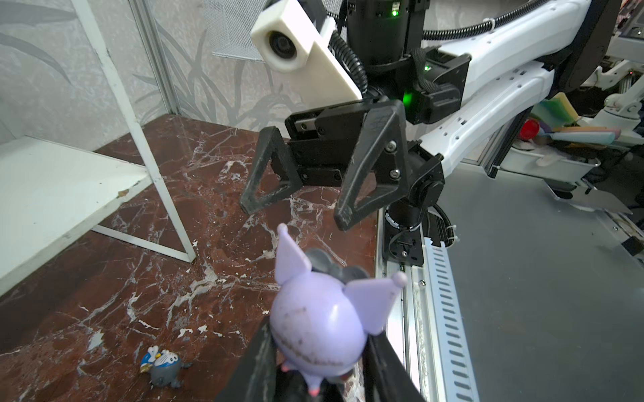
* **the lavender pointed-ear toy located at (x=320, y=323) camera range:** 7.2 cm
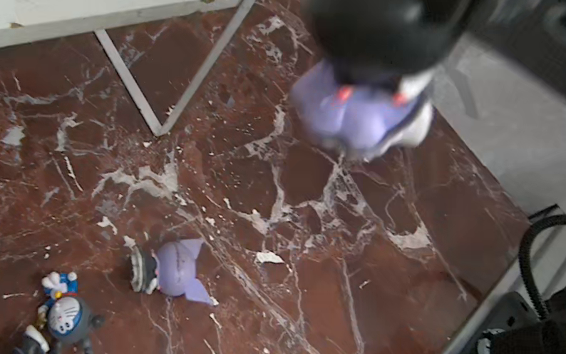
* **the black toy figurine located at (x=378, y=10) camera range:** 10.7 cm
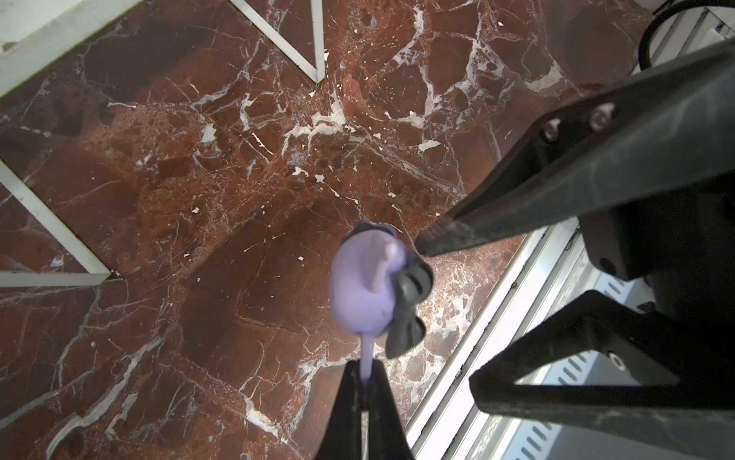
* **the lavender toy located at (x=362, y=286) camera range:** 8.2 cm
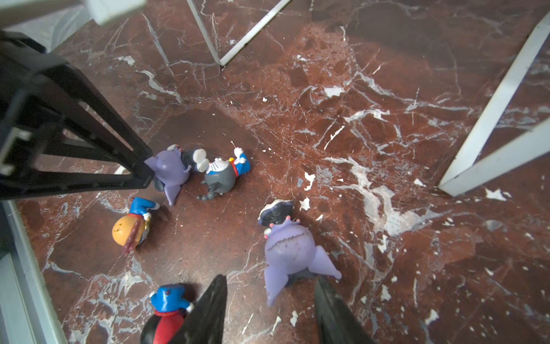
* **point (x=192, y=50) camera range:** 30.0 cm
